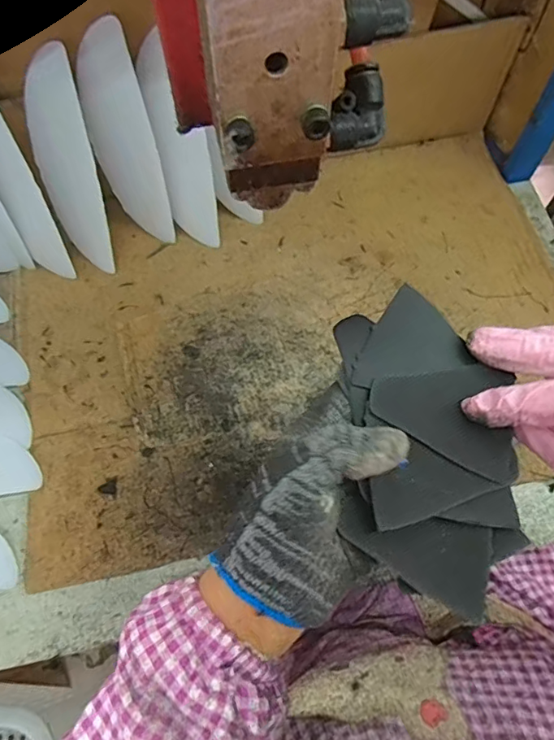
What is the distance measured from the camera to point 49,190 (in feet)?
1.604

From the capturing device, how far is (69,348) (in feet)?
1.632

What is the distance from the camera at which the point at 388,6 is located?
0.480 ft

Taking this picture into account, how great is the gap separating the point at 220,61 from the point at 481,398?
0.191m

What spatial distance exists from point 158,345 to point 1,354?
151 mm

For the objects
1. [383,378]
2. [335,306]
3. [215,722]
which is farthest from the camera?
[335,306]

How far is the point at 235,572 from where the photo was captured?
0.794 feet

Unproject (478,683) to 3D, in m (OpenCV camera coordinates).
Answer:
(0.130, 0.202, 0.331)

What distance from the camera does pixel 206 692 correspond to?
23.0 centimetres

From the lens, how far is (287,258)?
527 mm

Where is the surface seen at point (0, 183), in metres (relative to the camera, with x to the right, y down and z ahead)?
(-0.251, -0.169, 0.466)

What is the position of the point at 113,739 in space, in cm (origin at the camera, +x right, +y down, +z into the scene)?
(-7.8, 17.5, 24.3)

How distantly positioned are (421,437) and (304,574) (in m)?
0.090

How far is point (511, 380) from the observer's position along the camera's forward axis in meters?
0.269

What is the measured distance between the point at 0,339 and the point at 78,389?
0.095m

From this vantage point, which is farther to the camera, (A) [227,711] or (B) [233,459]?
(B) [233,459]

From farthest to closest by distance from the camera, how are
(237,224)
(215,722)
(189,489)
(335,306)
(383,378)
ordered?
(237,224)
(335,306)
(189,489)
(383,378)
(215,722)

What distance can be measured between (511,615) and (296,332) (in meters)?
0.297

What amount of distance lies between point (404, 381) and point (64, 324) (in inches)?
14.52

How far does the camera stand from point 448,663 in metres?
0.347

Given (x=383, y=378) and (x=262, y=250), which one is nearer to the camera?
(x=383, y=378)

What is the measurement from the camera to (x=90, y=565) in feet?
1.355

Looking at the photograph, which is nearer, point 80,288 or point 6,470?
point 6,470
